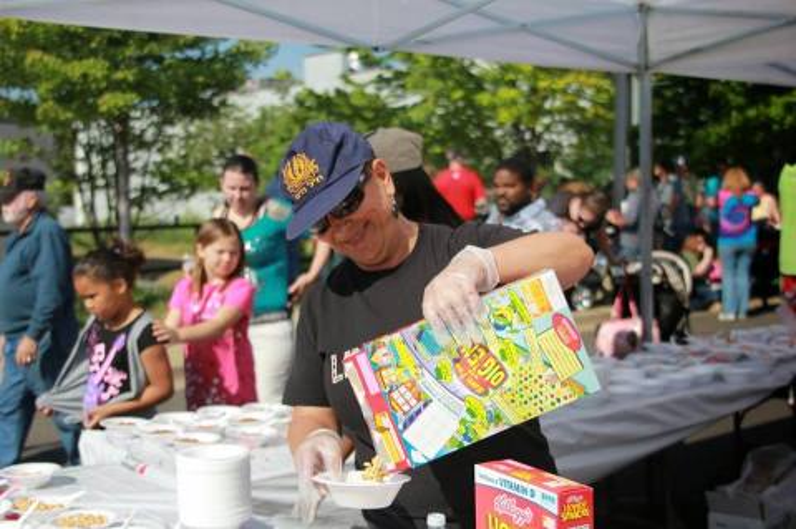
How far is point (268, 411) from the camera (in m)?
3.646
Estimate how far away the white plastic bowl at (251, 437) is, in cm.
327.9
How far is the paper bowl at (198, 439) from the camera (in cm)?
313.9
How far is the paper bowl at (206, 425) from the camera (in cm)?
338.7
